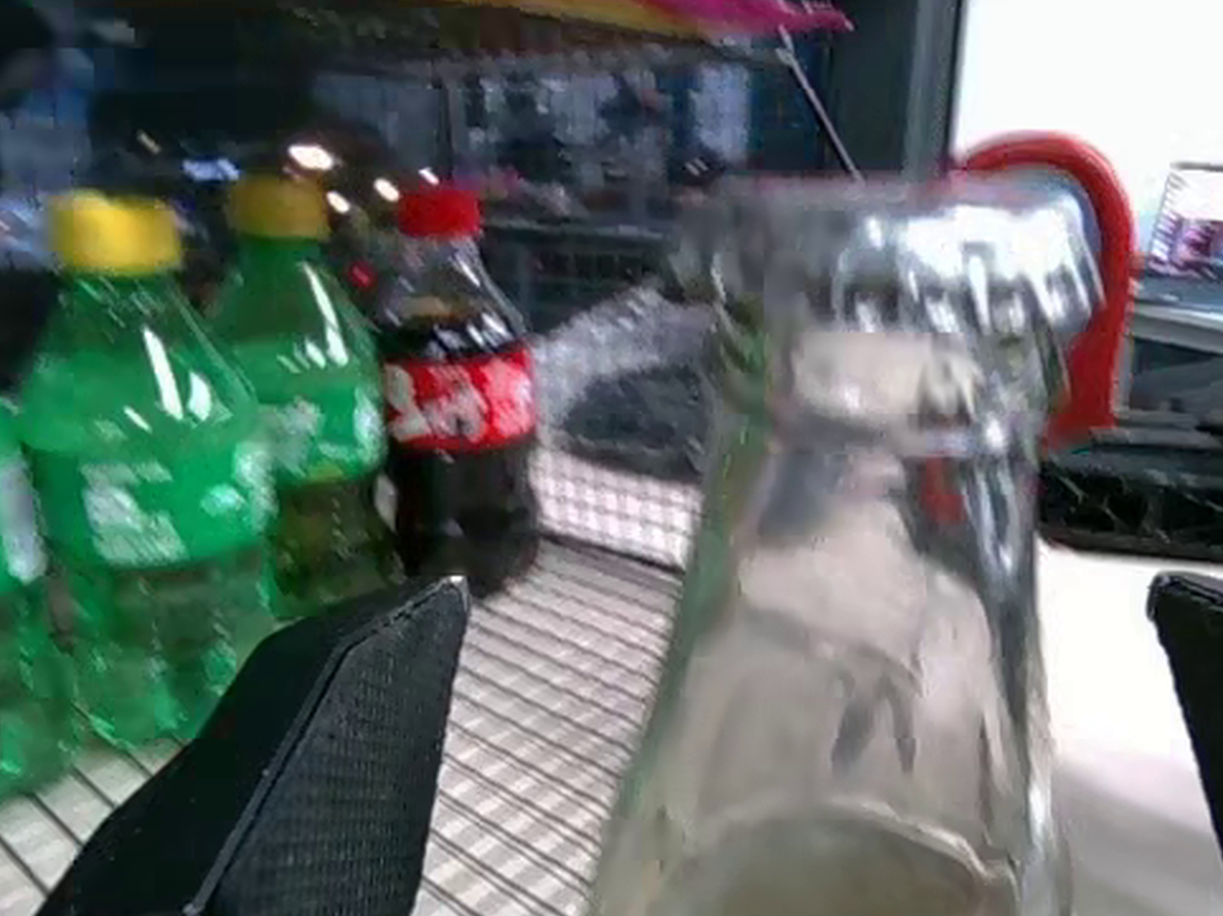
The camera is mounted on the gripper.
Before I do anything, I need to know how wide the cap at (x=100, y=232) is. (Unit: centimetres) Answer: That'd be about 1.8 centimetres.
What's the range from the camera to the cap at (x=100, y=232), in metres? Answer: Looks like 0.250 metres.
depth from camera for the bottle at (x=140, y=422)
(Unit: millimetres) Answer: The bottle at (x=140, y=422) sits about 264 millimetres away.
